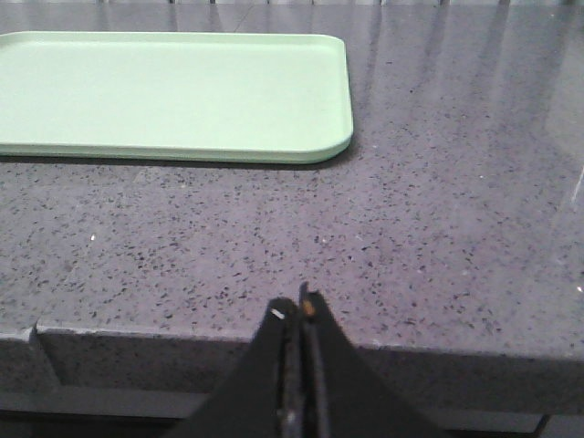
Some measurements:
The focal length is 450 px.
Operator: Sideways move to line up with the large rectangular light-green tray at (174, 91), please.
Robot: left by 4.0 in
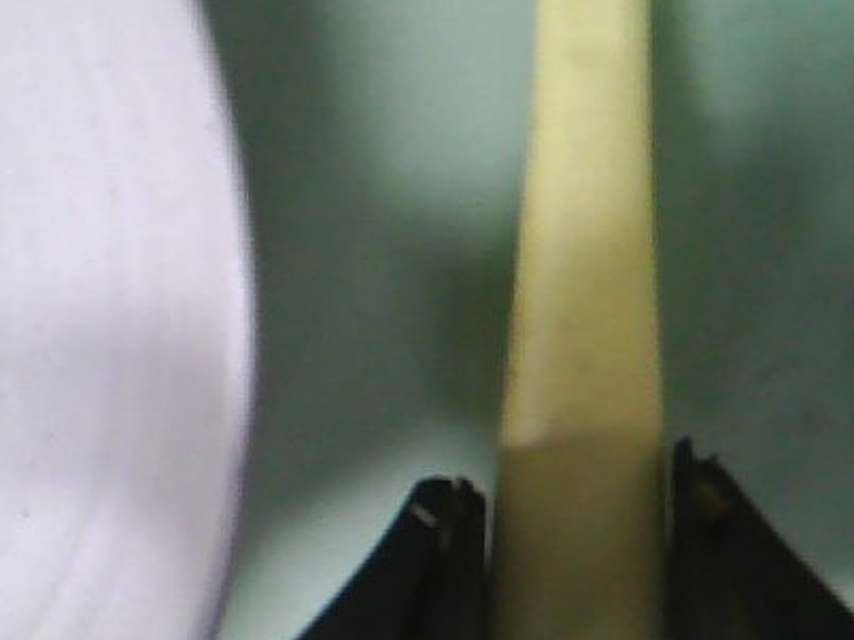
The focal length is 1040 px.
Operator: Sideways move to line up with the plate at (28, 315), please.
Robot: left by 2.6 in
